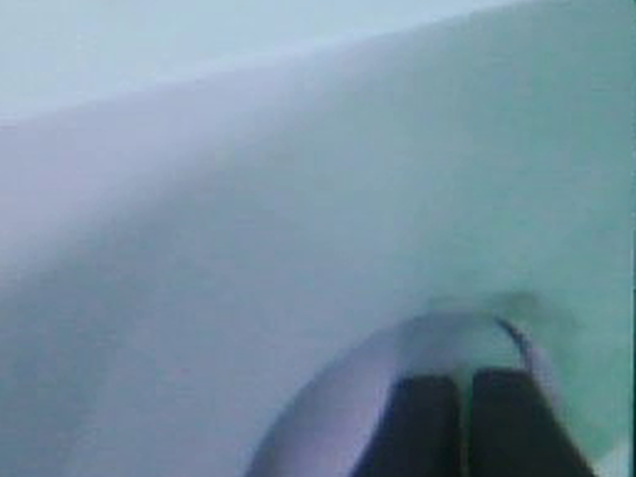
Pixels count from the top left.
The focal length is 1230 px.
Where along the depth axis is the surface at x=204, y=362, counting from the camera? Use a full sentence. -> Seen from the camera, the surface at x=204, y=362 lies at a depth of 10.4 centimetres.
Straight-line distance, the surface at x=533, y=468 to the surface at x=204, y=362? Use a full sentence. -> Taking depth into account, the surface at x=533, y=468 and the surface at x=204, y=362 are 2.8 centimetres apart.
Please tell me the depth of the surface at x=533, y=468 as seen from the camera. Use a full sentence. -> The camera's distance to the surface at x=533, y=468 comes out to 9.7 centimetres.
